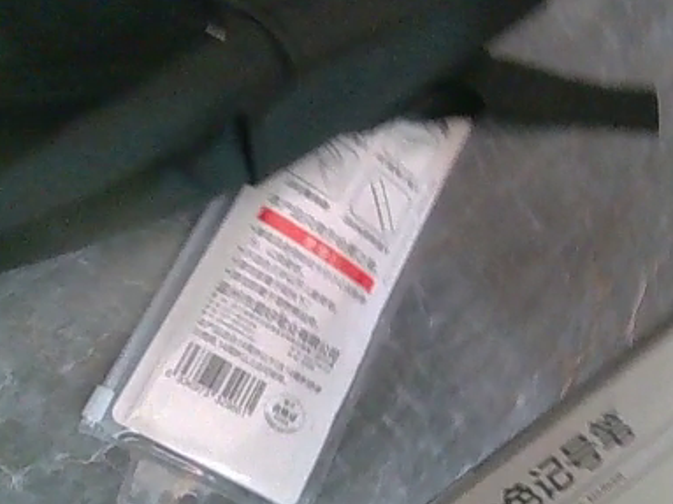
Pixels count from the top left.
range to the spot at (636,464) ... 0.154 metres
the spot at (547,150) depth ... 0.346 metres
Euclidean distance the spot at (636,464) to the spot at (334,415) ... 0.132 metres
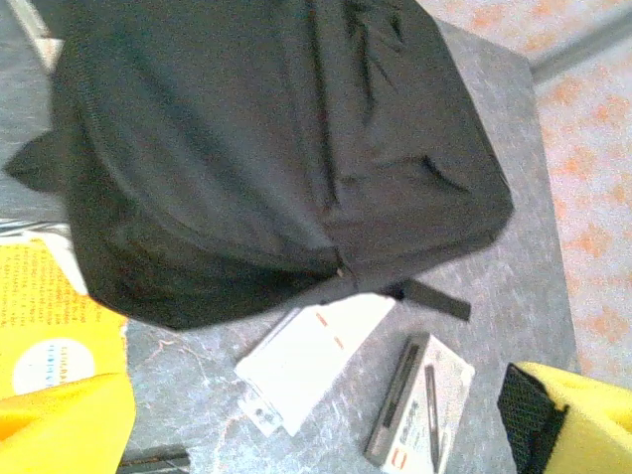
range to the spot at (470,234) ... 0.379 metres
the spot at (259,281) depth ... 0.342 metres
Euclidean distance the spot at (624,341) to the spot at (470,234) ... 0.455 metres
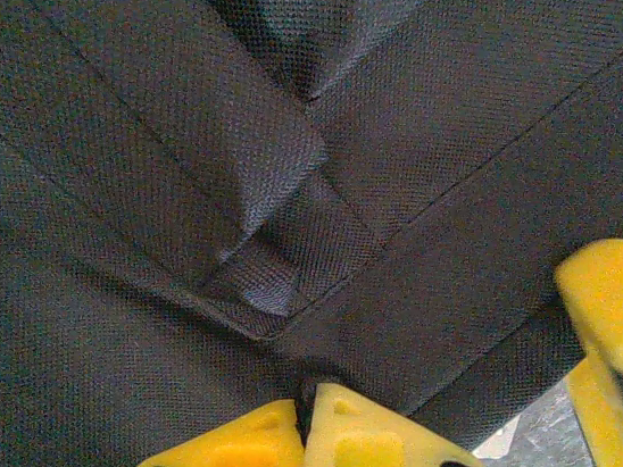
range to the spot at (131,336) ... 0.109 metres
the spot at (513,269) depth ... 0.121 metres
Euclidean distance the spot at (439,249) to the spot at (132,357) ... 0.084 metres
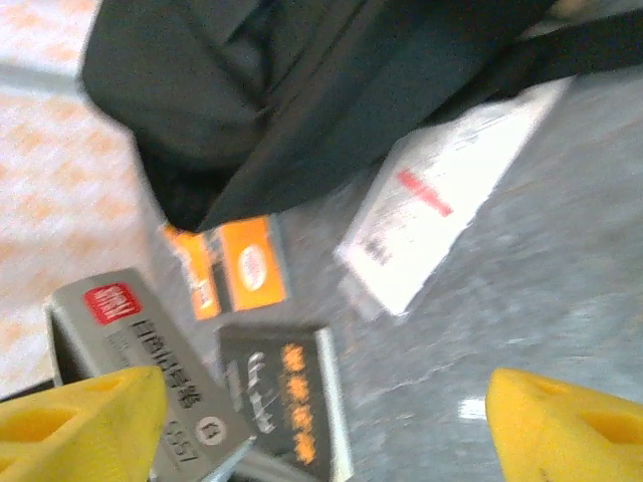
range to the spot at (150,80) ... 0.336 metres
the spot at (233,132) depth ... 0.311 metres
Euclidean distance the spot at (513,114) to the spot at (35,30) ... 0.790 metres
